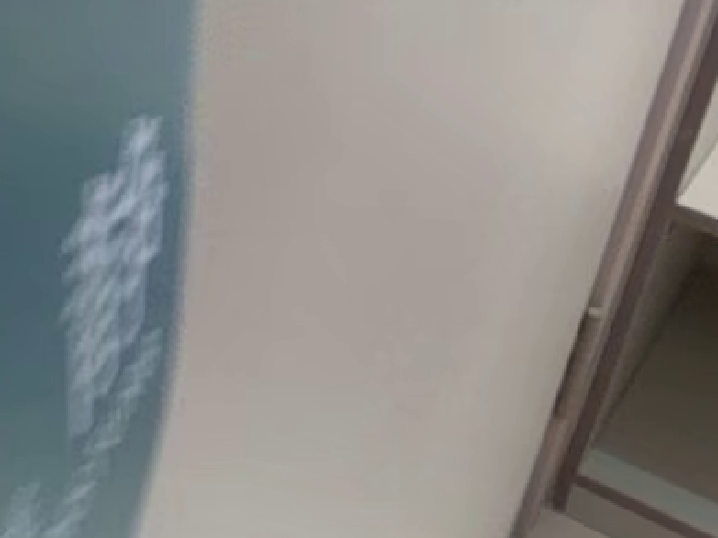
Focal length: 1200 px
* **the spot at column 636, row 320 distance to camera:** 111.6 centimetres
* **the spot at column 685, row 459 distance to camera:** 125.4 centimetres
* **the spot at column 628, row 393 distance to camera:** 131.4 centimetres
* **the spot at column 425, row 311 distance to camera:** 53.8 centimetres
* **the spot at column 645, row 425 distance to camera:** 128.0 centimetres
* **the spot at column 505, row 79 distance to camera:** 52.3 centimetres
